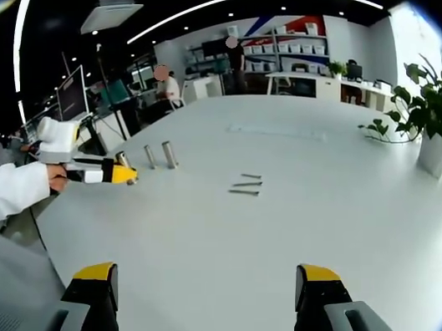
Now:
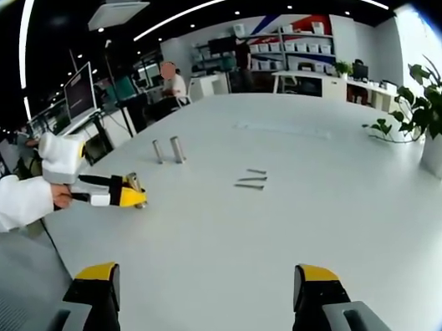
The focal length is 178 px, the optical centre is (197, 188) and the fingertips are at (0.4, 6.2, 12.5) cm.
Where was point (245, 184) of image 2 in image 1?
[240, 190]
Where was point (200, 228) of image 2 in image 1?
[194, 235]
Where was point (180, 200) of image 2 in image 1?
[173, 206]
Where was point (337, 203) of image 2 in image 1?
[335, 206]
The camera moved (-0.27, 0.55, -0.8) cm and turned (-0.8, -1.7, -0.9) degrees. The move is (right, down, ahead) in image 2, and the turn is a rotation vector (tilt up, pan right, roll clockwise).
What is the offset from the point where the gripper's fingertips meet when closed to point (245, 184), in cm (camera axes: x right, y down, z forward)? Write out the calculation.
Match in image 1: (240, 190)
Lens distortion: small
With the camera's turn undone = (240, 190) rotated by (0.8, 1.7, 0.9) degrees = (246, 188)
Parallax in y = 188 - 184 = 4 px, too small to triangulate
Depth by eye ~ 31.1 cm
Right of the camera ~ 8.6 cm
Down from the camera ~ -0.7 cm
From the fingertips = (right, down, depth) - fingertips = (8.6, -0.7, 31.1) - (0.4, 6.2, 12.5) = (8.2, -6.9, 18.6) cm
Between the fingers? no
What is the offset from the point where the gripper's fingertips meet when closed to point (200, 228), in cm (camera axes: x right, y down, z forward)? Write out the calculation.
Match in image 1: (194, 235)
Lens distortion: small
With the camera's turn undone = (194, 235) rotated by (0.8, 1.7, 0.9) degrees = (199, 232)
Parallax in y = 232 - 228 = 4 px, too small to triangulate
Depth by eye ~ 25.9 cm
Right of the camera ~ 0.3 cm
Down from the camera ~ 5.9 cm
From the fingertips = (right, down, depth) - fingertips = (0.3, 5.9, 25.9) - (0.4, 6.2, 12.5) = (-0.1, -0.3, 13.4) cm
Between the fingers? no
